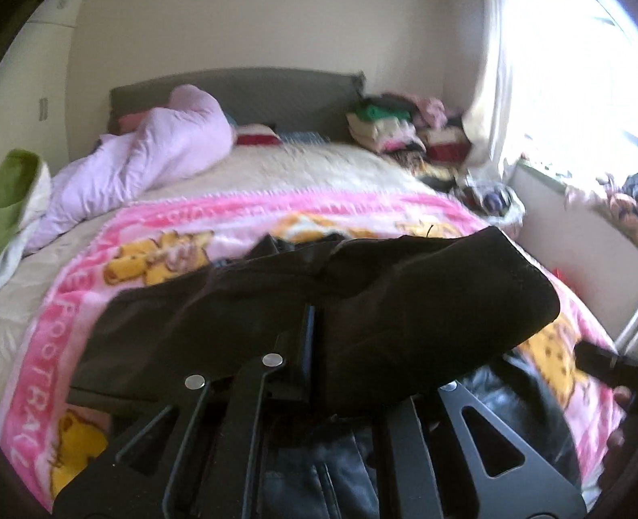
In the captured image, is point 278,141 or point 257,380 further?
point 278,141

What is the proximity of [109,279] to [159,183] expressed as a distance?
1.746 feet

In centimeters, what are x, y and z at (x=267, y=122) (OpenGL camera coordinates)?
(-39.0, 102.1, -163.5)

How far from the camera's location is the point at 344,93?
1.659 metres

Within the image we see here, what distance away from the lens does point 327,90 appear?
1.625 meters

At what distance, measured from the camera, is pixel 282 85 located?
60.67 inches

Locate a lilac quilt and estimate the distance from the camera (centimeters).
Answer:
(159, 158), 62.0 centimeters

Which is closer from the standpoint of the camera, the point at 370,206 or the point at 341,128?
the point at 370,206

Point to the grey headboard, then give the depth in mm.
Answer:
(280,93), 1563 mm

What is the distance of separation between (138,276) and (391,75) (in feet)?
8.072

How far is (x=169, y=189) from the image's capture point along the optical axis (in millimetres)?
698

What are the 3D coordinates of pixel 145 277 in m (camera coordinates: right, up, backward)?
(-0.263, -0.029, -0.311)

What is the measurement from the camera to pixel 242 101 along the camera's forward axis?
4.981 feet

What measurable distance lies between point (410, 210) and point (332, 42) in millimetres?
1945

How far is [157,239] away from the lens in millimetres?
397

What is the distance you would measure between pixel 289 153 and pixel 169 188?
70.8cm

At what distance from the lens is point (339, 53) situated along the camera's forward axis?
1.589 meters

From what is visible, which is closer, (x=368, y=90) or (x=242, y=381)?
(x=242, y=381)

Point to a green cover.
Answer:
[13, 190]

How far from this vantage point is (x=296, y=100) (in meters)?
1.613
